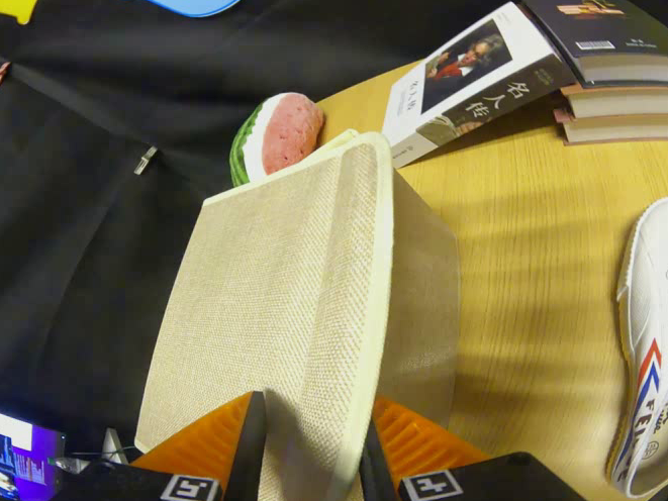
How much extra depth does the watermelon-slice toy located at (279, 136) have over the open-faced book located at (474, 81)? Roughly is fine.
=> about 23 cm
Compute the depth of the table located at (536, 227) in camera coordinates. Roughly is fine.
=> about 27 cm
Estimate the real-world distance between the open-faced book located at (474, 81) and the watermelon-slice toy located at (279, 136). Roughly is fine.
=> about 33 cm
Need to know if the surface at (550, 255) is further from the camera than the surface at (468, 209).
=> no
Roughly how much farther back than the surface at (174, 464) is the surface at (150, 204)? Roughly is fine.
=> about 85 cm
